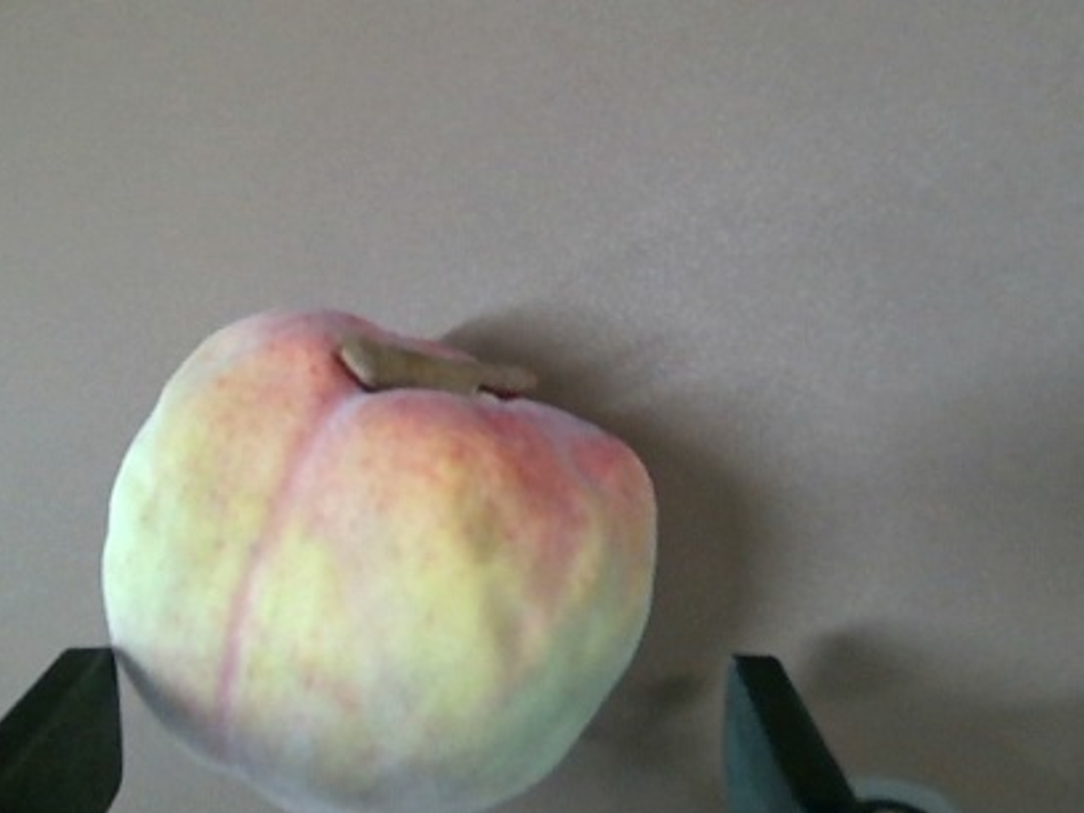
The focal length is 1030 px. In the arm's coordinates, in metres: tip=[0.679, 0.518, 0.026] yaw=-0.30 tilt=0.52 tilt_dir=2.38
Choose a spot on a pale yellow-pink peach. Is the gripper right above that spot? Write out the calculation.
Pale yellow-pink peach: at (383, 567)
Spot straight below the gripper: (433, 676)
Gap right in the image ≈ 0.017 m (as if seen from straight overhead; perspective puts the point's pixel left of the landing spot)
Gap up in the image ≈ 0.024 m
Image right, in the arm's axes = (cos(yaw), sin(yaw)) = (cos(-0.30), sin(-0.30)) = (0.955, -0.296)
Image up, in the arm's axes = (-sin(yaw), cos(yaw)) = (0.296, 0.955)
Move = gap right × image right + gap up × image up = 0.017 × (0.955, -0.296) + 0.024 × (0.296, 0.955) = (0.023, 0.018) m
Target = tip + move = (0.679, 0.518) + (0.023, 0.018) = (0.702, 0.536) m
Length of the move = √(0.023² + 0.018²) = 0.029 m
Lined up (within 0.02 m)? 0.029 ≥ 0.02, so no
